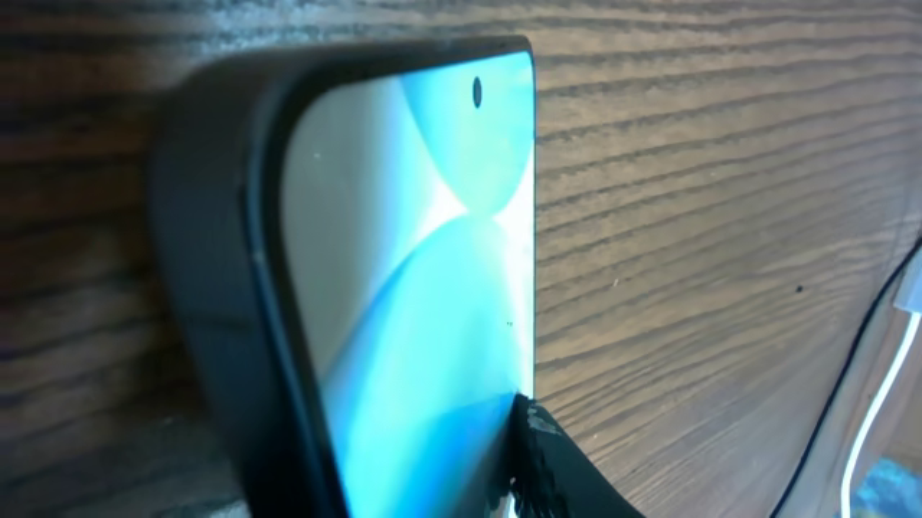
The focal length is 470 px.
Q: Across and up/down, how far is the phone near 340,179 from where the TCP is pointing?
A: 14 mm left, then 56 mm up
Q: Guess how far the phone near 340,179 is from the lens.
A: 57 mm
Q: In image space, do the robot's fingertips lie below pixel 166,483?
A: no
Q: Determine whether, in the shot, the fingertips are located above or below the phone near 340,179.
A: below
